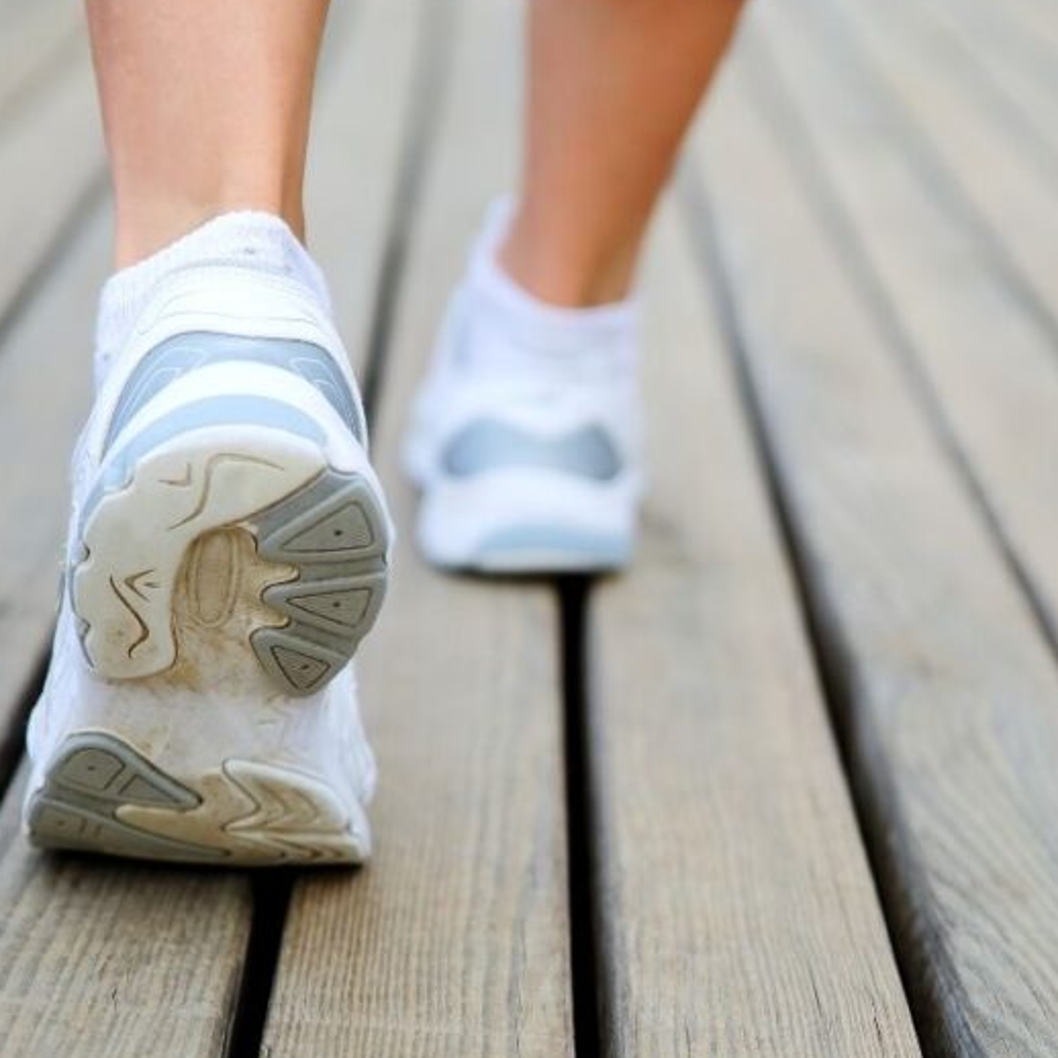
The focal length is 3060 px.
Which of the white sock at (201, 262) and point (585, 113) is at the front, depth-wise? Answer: The white sock at (201, 262)
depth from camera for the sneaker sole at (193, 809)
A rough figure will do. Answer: About 84 cm
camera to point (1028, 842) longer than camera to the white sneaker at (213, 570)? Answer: Yes
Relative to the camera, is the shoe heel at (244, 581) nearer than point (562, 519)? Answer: Yes
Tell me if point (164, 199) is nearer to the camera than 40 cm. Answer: No
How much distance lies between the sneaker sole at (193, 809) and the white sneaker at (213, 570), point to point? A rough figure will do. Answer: About 9 cm
